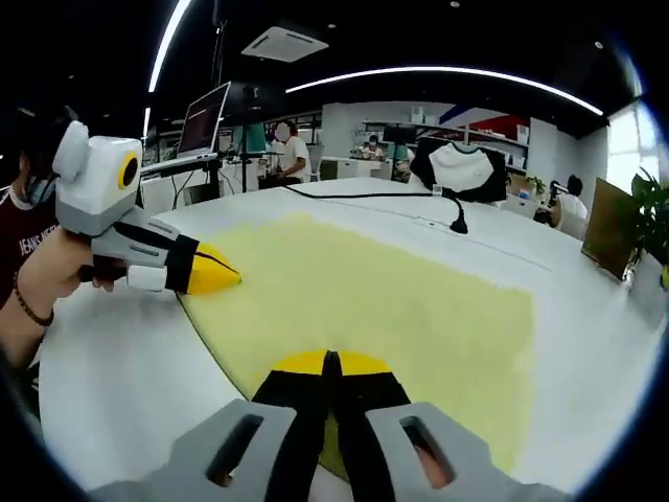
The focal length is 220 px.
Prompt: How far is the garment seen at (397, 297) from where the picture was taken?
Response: Looks like 18.0 cm.

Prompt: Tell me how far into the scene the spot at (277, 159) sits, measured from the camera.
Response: 223.8 cm from the camera.

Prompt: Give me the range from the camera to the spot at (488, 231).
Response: Maybe 38.8 cm.

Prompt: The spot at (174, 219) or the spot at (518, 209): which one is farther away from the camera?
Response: The spot at (518, 209) is more distant.

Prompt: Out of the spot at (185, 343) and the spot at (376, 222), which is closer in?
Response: The nearer one is the spot at (185, 343).

